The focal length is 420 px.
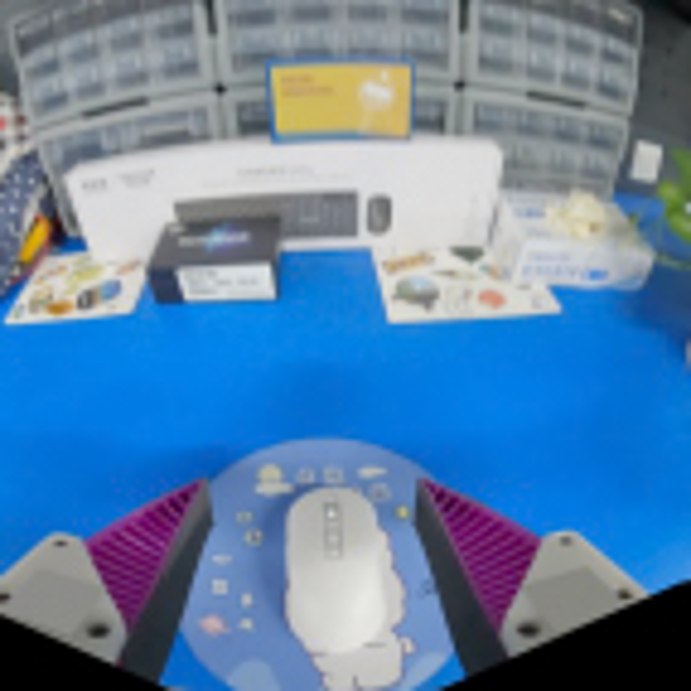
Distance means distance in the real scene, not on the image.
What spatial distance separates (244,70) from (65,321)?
367 mm

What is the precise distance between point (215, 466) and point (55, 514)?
15.1 centimetres

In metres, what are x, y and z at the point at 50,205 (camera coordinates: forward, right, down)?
(0.506, -0.449, -0.212)

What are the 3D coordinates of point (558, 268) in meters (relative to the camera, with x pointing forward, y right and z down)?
(0.453, 0.256, -0.088)

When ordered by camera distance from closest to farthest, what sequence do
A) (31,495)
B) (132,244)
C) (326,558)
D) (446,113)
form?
(326,558), (31,495), (446,113), (132,244)

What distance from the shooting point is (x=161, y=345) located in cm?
40.3

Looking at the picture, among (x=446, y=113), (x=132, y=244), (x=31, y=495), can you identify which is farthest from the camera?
(x=132, y=244)

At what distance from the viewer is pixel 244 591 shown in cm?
24.3

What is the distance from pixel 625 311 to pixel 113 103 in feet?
2.282

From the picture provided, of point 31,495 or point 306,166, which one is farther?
point 306,166

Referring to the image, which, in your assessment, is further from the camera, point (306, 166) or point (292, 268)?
point (292, 268)

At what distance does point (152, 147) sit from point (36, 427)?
0.365m

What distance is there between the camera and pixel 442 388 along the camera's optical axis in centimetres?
37.1

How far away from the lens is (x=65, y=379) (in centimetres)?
36.8

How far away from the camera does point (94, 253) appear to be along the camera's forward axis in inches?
19.29

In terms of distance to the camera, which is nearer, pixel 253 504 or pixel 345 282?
pixel 253 504

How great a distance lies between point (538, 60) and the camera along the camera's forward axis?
392 millimetres

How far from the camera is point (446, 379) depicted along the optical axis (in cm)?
37.8

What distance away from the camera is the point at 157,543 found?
0.107m

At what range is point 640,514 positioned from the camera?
271 mm

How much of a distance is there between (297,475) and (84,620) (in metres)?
0.251

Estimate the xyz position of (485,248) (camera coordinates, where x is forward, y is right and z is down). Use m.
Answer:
(0.518, 0.184, -0.122)

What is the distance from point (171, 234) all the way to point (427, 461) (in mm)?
371
